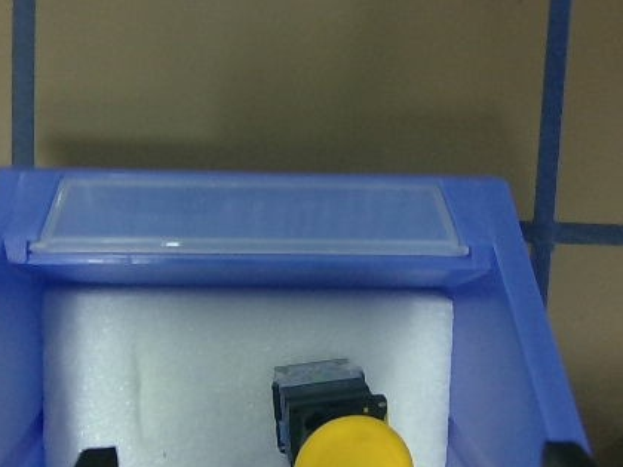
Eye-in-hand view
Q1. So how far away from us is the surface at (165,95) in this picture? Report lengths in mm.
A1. Somewhere near 301 millimetres.

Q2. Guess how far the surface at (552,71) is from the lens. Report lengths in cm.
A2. 32.0 centimetres.

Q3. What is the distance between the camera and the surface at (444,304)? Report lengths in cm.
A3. Approximately 29.4 centimetres.

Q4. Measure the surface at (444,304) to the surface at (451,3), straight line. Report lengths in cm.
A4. That's roughly 13.4 centimetres.

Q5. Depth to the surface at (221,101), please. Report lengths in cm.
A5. Roughly 30.4 centimetres from the viewpoint.

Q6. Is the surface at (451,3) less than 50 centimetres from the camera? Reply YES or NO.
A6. YES.

